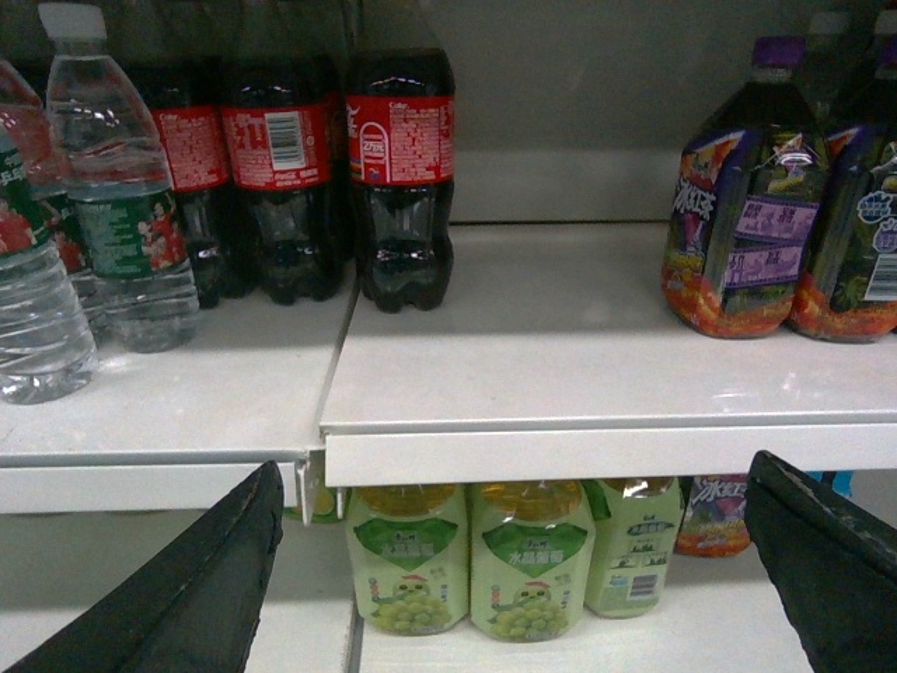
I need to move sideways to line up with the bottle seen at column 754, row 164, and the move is seventeen centimetres to the right.
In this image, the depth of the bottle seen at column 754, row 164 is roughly thirty-five centimetres.
